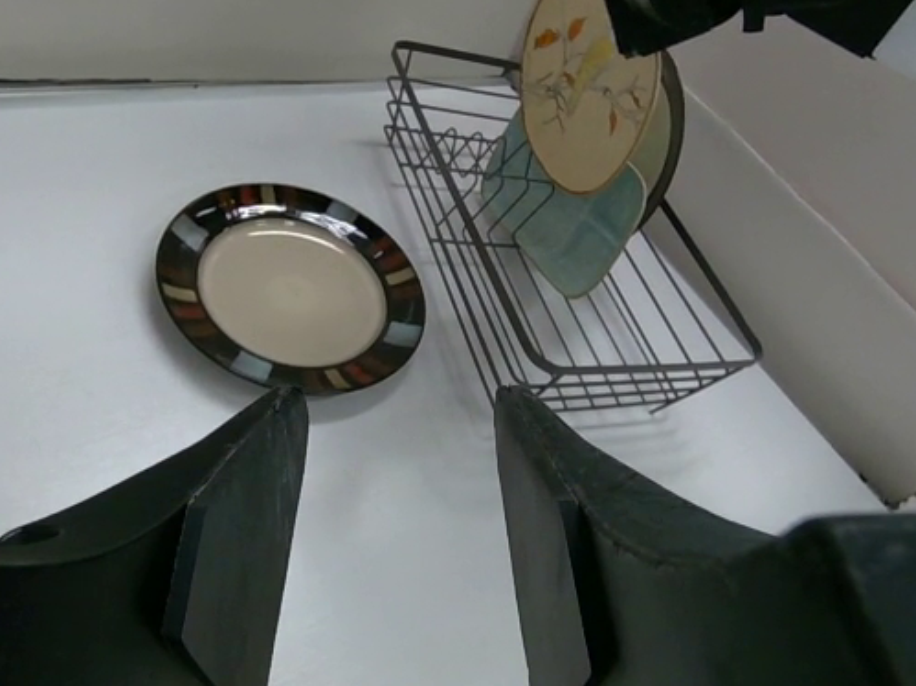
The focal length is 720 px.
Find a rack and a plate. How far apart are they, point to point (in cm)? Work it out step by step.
Rack: pixel (643, 340), depth: about 74.1 cm
Plate: pixel (287, 288), depth: about 58.9 cm
Gap across the image: about 34.1 cm
Depth gap = 74.1 - 58.9 = 15.2 cm
Total distance = sqrt(gap across the image^2 + depth gap^2) = sqrt(34.1^2 + 15.2^2) = 37.3 cm
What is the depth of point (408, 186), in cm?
75.1
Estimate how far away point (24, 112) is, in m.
0.613
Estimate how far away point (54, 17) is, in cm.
62.0
